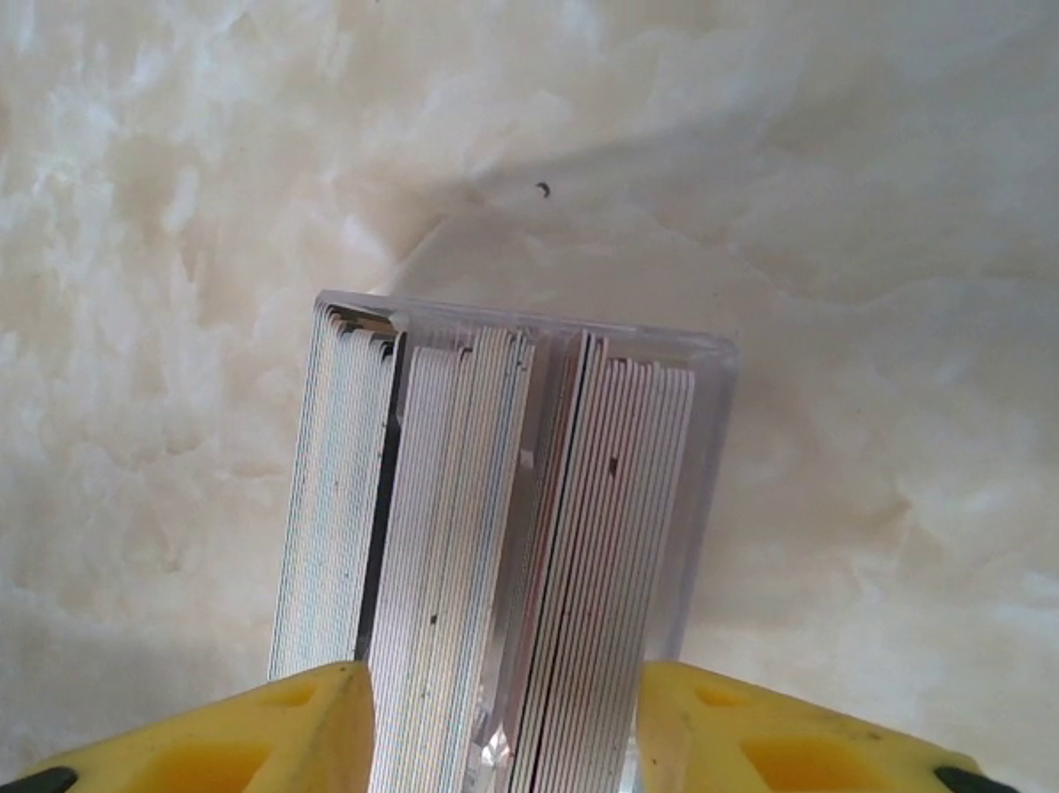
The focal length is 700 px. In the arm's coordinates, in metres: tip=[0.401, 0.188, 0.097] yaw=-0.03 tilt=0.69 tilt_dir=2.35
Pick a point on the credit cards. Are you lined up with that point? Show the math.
Credit cards: at (466, 533)
Where the gripper would land, going straight down: (561, 660)
Error right in the picture ≈ -0.018 m
Error up in the picture ≈ 0.018 m
Picture right, in the arm's axes = (cos(yaw), sin(yaw)) = (cos(-0.03), sin(-0.03)) = (1.000, -0.030)
Picture up, in the arm's axes = (-sin(yaw), cos(yaw)) = (0.030, 1.000)
Move = error right · picture right + error up · picture up = -0.018 · (1.000, -0.030) + 0.018 · (0.030, 1.000) = (-0.017, 0.019) m
Goal = tip + move = (0.401, 0.188) + (-0.017, 0.019) = (0.384, 0.207) m
Length of the move = √((-0.017)² + 0.019²) = 0.025 m
Lined up (within 0.02 m)? 0.025 ≥ 0.02, so no
